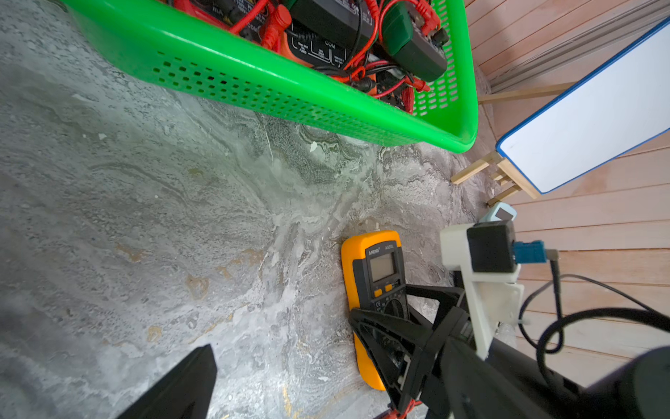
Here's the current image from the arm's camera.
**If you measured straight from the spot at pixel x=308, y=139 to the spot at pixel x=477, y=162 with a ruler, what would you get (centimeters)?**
32.6 cm

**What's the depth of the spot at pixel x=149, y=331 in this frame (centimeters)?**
14.2 cm

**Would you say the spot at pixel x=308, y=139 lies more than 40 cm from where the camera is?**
nope

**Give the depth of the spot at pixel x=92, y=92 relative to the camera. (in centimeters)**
14.0 cm

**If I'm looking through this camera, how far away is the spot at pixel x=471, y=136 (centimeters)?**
26.9 cm

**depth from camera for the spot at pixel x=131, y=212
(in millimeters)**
144 mm

